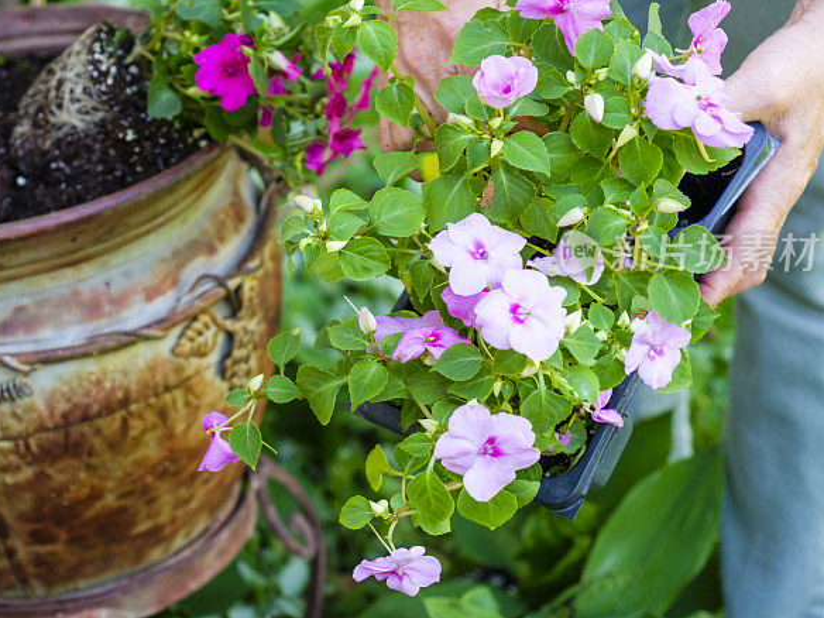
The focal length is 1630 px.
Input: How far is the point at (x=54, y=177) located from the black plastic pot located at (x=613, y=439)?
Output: 16.6 inches.
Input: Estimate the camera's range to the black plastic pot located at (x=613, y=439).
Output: 39.0 inches.
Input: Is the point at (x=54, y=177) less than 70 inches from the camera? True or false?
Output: True.
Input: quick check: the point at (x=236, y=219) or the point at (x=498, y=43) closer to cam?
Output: The point at (x=498, y=43).
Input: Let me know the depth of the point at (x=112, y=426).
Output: 43.0 inches.
